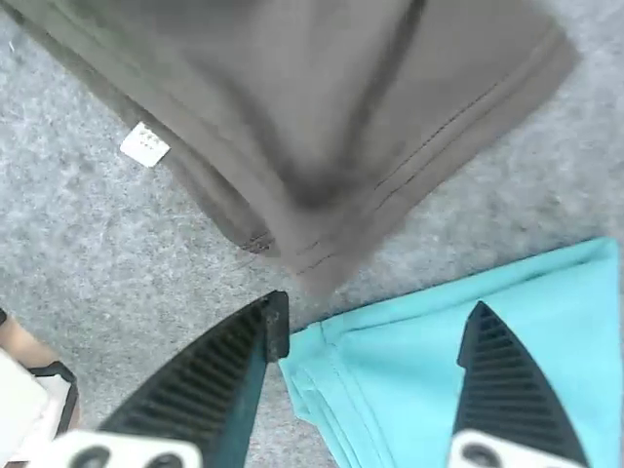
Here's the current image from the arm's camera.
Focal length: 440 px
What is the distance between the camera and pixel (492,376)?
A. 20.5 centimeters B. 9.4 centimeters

B.

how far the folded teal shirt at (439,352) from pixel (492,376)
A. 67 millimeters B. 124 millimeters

B.

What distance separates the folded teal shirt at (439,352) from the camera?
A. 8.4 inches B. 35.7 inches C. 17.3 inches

A.

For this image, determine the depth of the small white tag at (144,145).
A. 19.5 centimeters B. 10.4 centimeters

A.

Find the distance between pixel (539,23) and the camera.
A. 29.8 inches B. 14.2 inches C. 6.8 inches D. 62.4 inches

C.

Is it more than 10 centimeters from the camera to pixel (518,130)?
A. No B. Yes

B.

